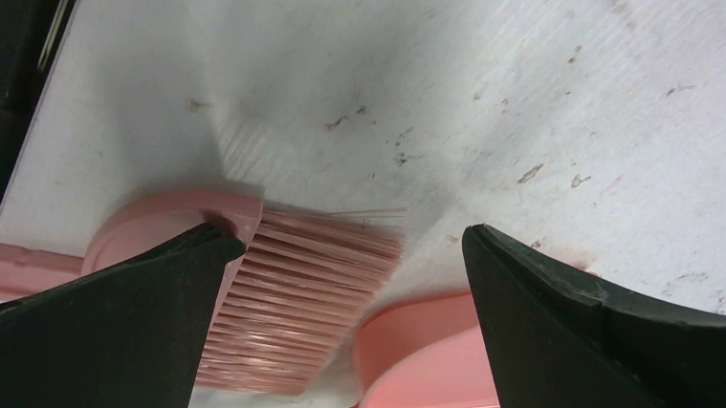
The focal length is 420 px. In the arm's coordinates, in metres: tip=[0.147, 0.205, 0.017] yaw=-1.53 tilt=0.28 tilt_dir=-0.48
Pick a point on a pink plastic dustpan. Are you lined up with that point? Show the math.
Pink plastic dustpan: pixel (0, 271)
Going straight down, the gripper lands at: (338, 206)
Error right in the image ≈ -0.126 m
Error up in the image ≈ -0.015 m
Image right, in the arm's axes = (cos(yaw), sin(yaw)) = (cos(-1.53), sin(-1.53)) = (0.041, -0.999)
Image up, in the arm's axes = (-sin(yaw), cos(yaw)) = (0.999, 0.041)
Move = error right × image right + error up × image up = -0.126 × (0.041, -0.999) + (-0.015) × (0.999, 0.041) = (-0.020, 0.125) m
New position = tip + move = (0.147, 0.205) + (-0.020, 0.125) = (0.127, 0.330) m
Length of the move = √((-0.020)² + 0.125²) = 0.127 m
Lined up (within 0.02 m)? 0.127 ≥ 0.02, so no
